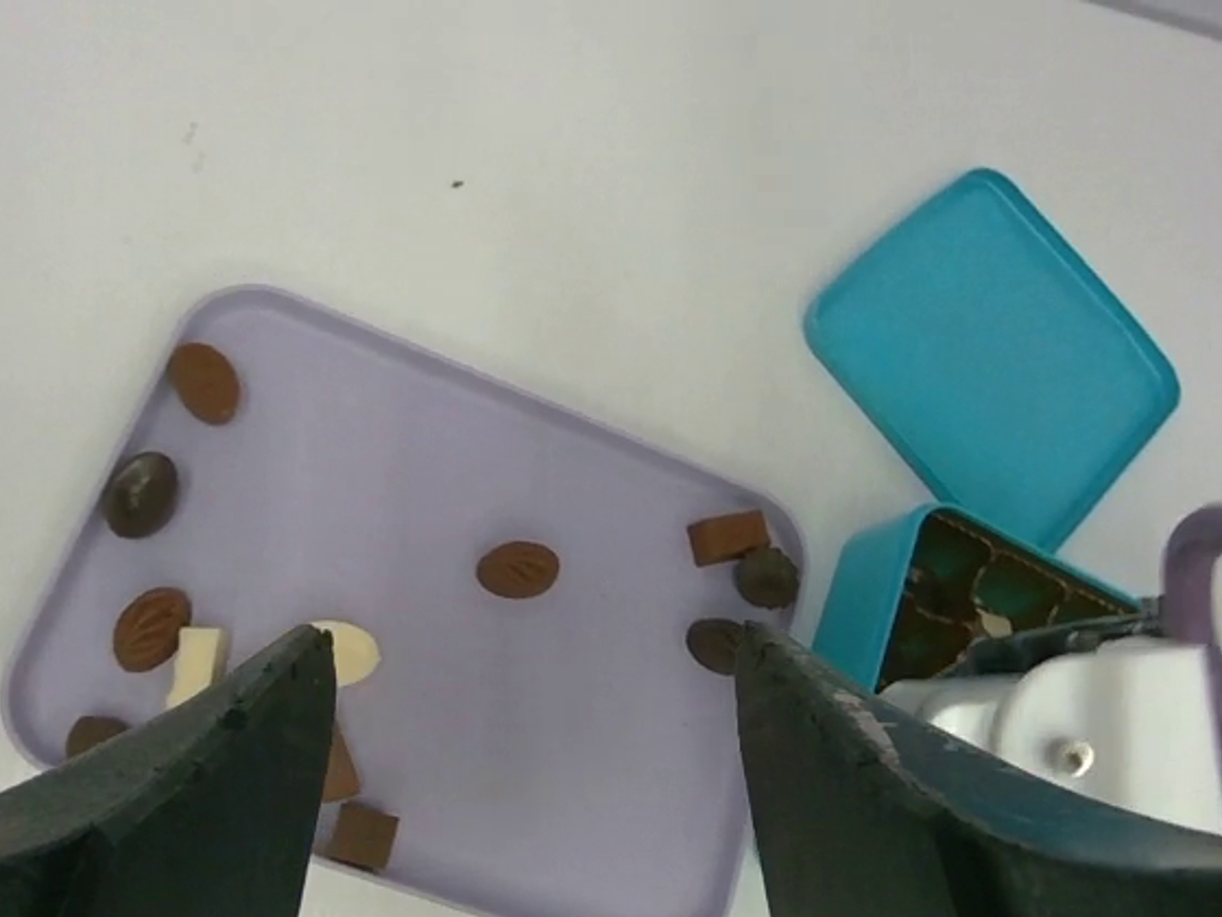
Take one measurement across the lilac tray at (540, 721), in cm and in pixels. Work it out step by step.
Real size ≈ 19.2 cm
Edge pixels: (364, 800), (506, 389)
Apparent size = sqrt((506 - 364)^2 + (800 - 389)^2) = 435 px
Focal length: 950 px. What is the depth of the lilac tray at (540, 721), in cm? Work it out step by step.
Depth = focal length * real size / apparent size = 950 * 19.2 / 435 = 41.9 cm
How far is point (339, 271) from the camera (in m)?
0.439
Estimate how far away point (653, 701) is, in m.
0.426
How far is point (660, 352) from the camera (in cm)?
47.4
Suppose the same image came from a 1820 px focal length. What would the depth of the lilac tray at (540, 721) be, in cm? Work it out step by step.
Depth = focal length * real size / apparent size = 1820 * 19.2 / 435 = 80.3 cm
